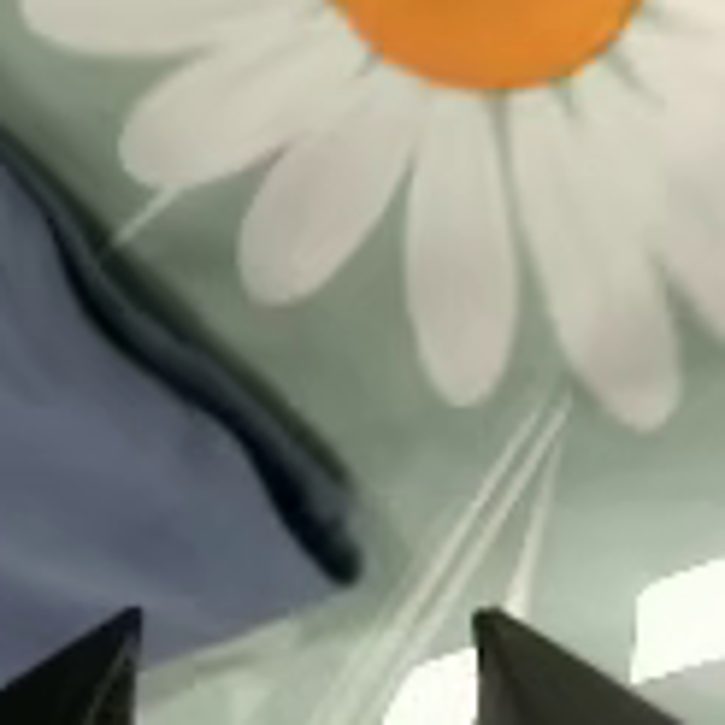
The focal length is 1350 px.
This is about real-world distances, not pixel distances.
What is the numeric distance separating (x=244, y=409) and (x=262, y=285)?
2.8 cm

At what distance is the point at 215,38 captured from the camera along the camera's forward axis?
0.637 feet

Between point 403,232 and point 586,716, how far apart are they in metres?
0.077

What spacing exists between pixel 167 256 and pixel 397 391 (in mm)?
44

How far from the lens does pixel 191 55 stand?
7.78 inches

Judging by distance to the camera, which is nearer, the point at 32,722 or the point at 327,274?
the point at 32,722

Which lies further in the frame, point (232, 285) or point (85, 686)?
point (232, 285)

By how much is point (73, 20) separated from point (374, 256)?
58 millimetres

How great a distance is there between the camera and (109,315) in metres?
0.231

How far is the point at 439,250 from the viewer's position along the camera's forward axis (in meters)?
0.199

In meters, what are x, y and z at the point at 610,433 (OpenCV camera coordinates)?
(0.037, 0.011, 0.205)

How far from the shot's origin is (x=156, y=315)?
23.1 cm

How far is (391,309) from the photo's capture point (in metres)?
0.209

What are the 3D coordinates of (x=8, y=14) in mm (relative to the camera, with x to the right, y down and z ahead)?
(-55, -54, 207)

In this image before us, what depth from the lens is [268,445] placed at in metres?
0.236

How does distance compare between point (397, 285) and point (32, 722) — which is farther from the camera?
point (397, 285)

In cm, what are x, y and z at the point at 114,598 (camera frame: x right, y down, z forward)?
(-5.0, 4.8, 27.0)

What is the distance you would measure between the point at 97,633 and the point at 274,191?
71 mm

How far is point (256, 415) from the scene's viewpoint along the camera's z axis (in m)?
0.235

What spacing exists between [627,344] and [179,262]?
0.243 ft

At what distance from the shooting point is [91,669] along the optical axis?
6.49 inches
